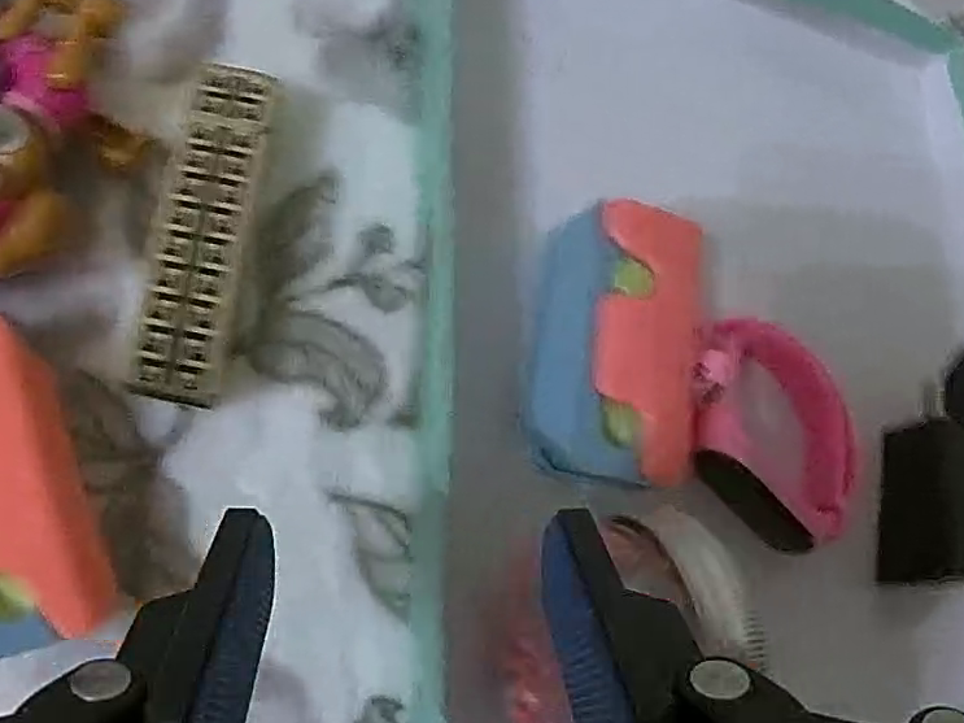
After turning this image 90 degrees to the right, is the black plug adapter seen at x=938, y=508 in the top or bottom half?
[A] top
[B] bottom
B
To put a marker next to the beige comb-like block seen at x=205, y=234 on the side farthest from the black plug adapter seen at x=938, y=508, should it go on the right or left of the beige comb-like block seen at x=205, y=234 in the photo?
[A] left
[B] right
A
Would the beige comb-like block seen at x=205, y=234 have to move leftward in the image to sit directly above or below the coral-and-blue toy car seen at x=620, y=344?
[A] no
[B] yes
A
